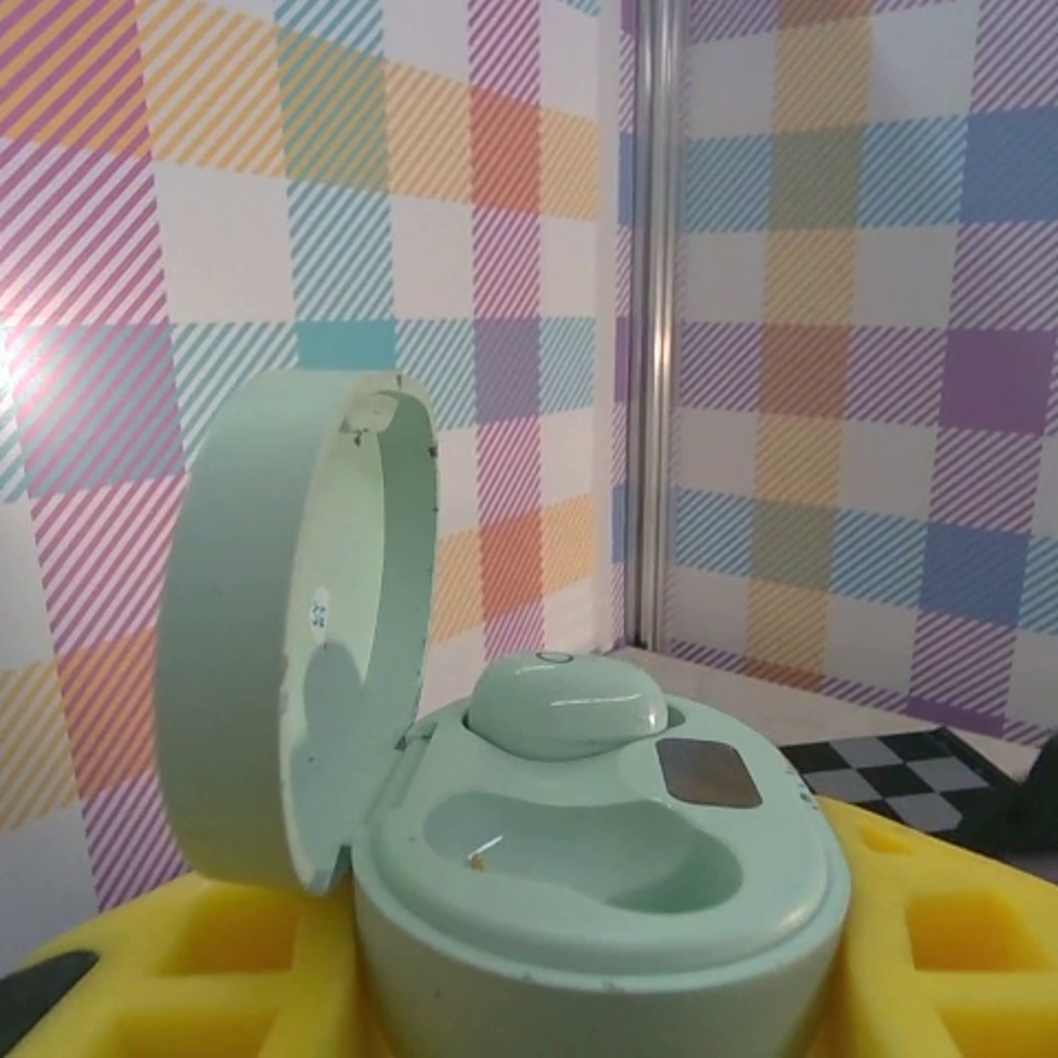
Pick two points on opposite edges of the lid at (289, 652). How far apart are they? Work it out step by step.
Real size ≈ 3.6 cm
Edges: (258, 882), (327, 373)
Size in the image = √((327 - 258)² + (882 - 373)²) = 514 px
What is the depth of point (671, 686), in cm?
83.4
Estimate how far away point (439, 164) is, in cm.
65.2
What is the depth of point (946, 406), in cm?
78.0
